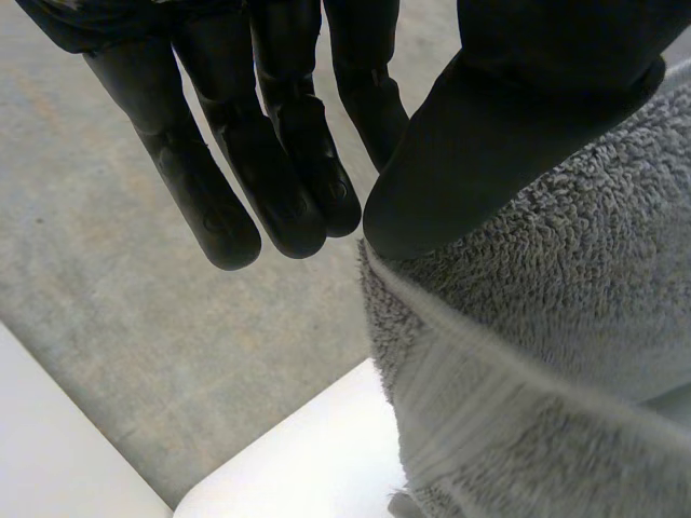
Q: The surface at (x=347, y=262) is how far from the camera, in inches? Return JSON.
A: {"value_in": 28.2}
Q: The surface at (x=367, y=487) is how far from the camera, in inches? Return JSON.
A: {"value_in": 18.8}
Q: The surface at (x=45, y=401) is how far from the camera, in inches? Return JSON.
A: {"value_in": 22.7}
